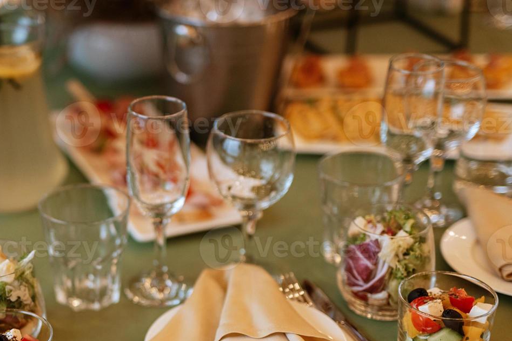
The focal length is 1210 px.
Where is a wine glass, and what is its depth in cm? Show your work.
Location: (158, 186)
Edge pixels: (158, 96), (158, 305)
Size in pixels = 305 - 96 = 209 px
True size ~ 20.1 cm
Depth = focal length * true size / size in pixels = 1210 * 20.1 / 209 = 116.4 cm
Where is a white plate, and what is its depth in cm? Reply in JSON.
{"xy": [312, 318], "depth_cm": 109.7}
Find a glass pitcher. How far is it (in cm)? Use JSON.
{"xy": [1, 115], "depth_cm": 132.1}
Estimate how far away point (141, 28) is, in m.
1.673
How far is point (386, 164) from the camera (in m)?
1.316
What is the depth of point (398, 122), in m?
1.260
